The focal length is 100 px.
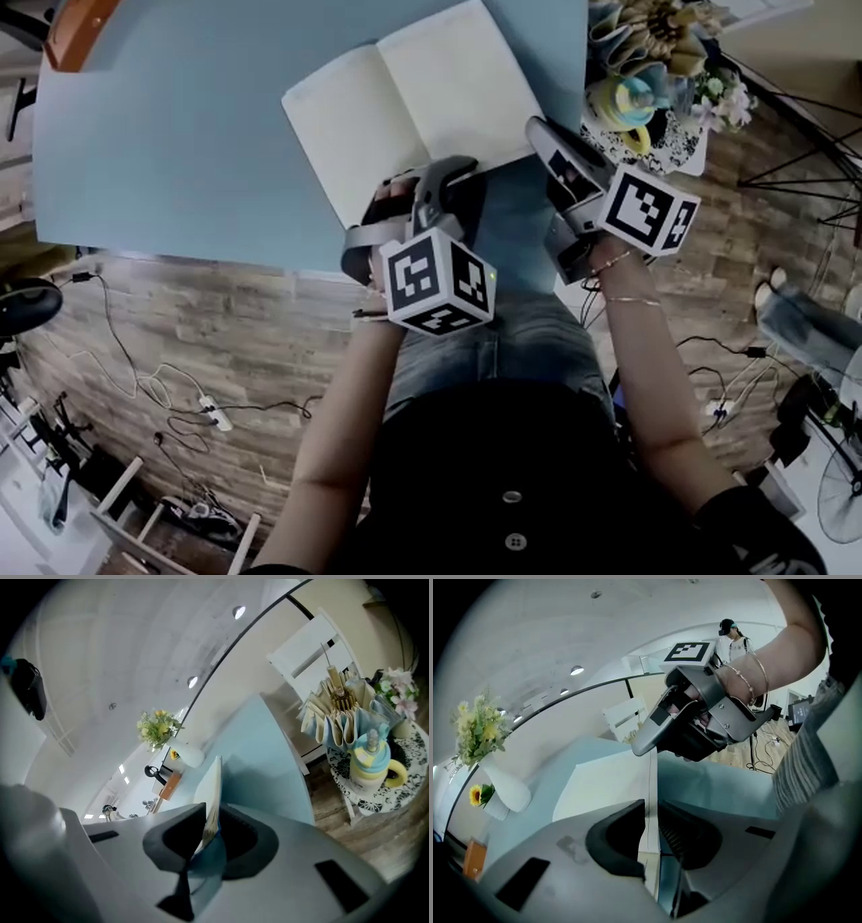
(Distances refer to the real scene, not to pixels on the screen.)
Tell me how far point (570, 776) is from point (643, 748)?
25.6cm

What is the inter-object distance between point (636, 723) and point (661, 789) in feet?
2.05

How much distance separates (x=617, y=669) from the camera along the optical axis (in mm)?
3326

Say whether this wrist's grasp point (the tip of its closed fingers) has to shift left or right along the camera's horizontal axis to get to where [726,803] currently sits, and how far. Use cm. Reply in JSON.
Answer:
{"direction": "right", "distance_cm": 9.9}

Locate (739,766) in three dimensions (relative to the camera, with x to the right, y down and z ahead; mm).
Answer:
(1227, 217, 1110)

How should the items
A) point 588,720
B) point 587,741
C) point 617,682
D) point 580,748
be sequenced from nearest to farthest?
point 580,748
point 587,741
point 588,720
point 617,682

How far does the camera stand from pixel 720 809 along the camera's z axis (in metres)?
0.11

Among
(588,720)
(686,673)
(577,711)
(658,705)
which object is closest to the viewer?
(686,673)

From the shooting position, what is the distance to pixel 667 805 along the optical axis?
0.09 metres

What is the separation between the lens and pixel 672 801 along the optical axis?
95 mm

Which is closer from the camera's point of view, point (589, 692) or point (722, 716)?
point (722, 716)

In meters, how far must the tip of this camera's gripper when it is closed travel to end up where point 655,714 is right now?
0.10

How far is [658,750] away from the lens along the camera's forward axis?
147 millimetres

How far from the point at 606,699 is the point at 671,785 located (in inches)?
29.60

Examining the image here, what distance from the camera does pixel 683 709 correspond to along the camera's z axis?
107 millimetres

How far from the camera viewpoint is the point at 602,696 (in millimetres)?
637

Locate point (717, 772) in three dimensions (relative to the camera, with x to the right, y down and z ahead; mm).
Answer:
(119, 40, 156)

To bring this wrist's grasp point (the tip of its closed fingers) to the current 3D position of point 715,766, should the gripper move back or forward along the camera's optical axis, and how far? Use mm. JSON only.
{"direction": "forward", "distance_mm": 59}

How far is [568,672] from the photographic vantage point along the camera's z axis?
2.75 meters

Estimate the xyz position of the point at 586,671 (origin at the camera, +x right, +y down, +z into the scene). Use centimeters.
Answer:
(-254.6, -319.1, 308.7)

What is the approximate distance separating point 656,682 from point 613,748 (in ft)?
3.74

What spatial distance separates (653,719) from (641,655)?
5293 millimetres

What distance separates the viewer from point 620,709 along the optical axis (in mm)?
599

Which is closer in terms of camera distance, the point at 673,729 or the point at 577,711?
the point at 673,729

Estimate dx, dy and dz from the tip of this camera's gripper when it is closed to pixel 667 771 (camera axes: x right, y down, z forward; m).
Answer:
(0.026, -0.012, 0.077)

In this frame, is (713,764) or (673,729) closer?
(673,729)

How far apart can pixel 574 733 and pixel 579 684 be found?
4.56 meters
